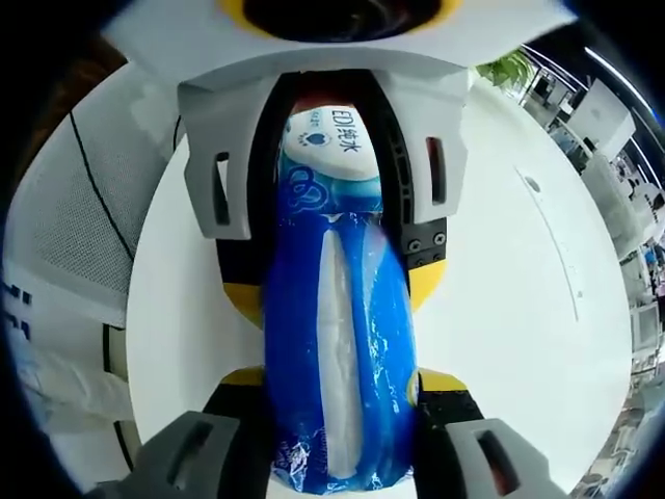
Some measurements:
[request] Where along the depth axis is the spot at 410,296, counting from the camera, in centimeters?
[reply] 10.9
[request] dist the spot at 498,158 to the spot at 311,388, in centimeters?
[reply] 41.8
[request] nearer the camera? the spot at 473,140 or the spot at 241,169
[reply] spot at 241,169
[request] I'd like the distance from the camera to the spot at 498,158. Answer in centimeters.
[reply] 27.4
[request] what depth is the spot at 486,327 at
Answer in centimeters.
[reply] 16.4
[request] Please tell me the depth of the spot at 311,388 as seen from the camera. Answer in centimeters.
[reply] 6.6
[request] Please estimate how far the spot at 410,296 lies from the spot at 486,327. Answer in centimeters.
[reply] 11.8
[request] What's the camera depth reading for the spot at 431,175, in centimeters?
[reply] 7.6
